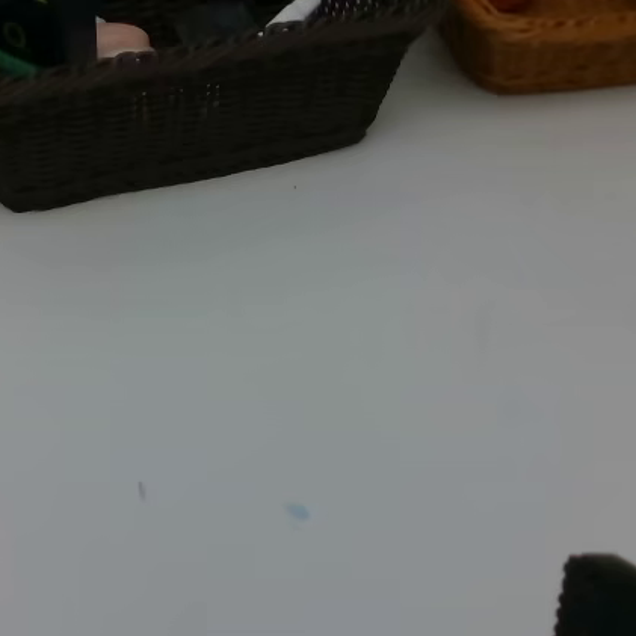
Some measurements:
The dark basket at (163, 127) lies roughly 37.7 centimeters from the fingertips.
